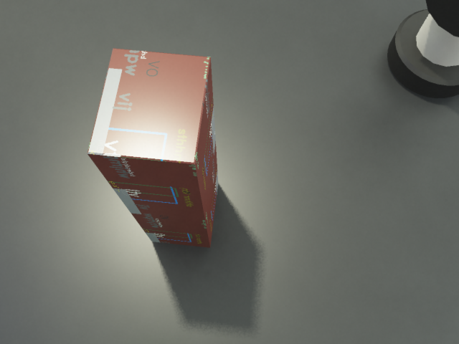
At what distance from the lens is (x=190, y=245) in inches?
17.69

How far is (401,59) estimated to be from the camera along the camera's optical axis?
498mm

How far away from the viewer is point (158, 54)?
0.268 m

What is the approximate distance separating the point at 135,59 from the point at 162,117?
0.145 feet

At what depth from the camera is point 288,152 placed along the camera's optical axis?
490 millimetres

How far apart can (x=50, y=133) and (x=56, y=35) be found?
0.136m

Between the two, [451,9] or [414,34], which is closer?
[451,9]

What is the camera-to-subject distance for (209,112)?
0.299 metres

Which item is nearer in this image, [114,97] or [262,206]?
[114,97]

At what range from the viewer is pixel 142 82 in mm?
261

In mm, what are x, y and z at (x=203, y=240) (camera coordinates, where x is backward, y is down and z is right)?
(-421, 65, -25)

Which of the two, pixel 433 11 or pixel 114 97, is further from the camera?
pixel 433 11

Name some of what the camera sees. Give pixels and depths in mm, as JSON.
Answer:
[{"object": "box", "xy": [160, 142], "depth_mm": 246}]

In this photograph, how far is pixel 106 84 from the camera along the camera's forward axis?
26.0 cm

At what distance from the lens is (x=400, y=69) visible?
1.661 ft

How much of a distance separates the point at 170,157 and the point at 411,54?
0.368 m

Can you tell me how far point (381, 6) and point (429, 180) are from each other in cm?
23.8

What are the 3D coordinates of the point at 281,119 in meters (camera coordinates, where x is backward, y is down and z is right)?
(-0.505, -0.060, 0.059)
